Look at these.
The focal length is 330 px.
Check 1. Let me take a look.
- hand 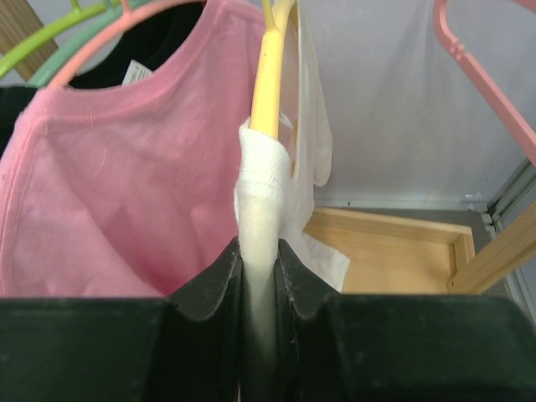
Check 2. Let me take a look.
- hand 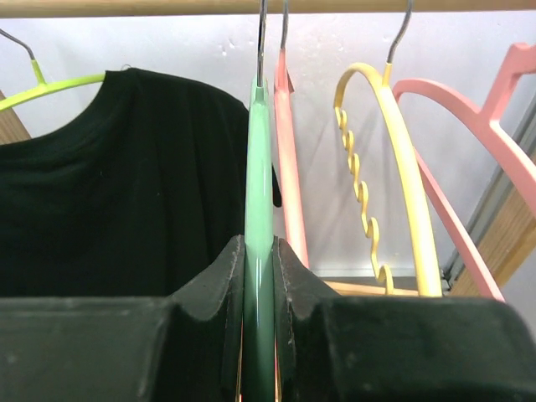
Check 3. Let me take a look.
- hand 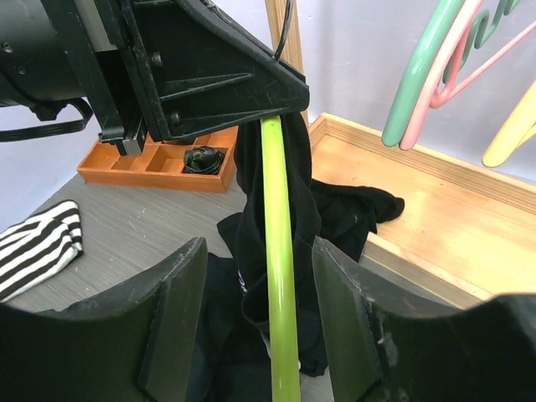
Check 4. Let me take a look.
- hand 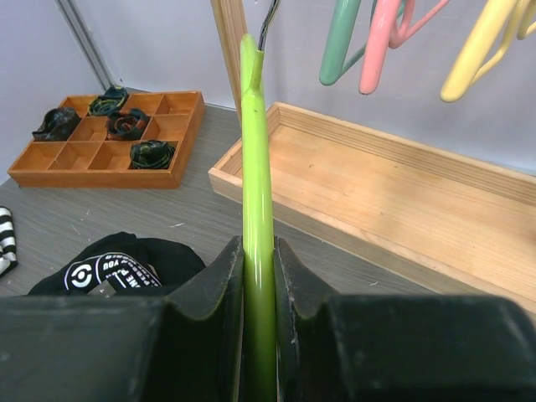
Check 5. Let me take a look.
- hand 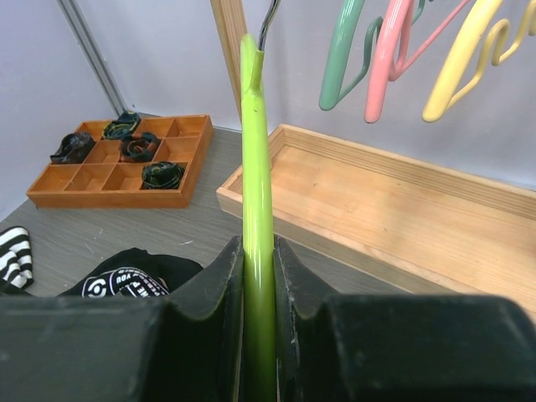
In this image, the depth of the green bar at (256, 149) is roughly 14cm.
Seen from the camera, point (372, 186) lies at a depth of 64cm.
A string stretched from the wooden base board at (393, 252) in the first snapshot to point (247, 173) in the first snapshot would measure 58cm.
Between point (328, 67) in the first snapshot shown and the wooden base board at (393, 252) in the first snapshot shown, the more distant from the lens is the wooden base board at (393, 252) in the first snapshot shown.
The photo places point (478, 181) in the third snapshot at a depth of 57cm.
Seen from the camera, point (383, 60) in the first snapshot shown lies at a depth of 47cm.
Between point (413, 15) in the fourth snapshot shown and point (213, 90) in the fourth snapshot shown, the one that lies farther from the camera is point (213, 90) in the fourth snapshot shown.
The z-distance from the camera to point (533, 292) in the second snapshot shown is 51cm.
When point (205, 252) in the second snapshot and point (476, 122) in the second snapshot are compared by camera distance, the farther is point (205, 252) in the second snapshot.
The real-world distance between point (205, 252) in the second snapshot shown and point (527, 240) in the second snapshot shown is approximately 35cm.
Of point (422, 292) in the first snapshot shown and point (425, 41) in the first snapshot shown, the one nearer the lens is point (425, 41) in the first snapshot shown.
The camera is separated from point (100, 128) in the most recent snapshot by 83cm.
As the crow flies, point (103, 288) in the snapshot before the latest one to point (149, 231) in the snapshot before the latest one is 32cm.
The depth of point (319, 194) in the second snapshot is 60cm.
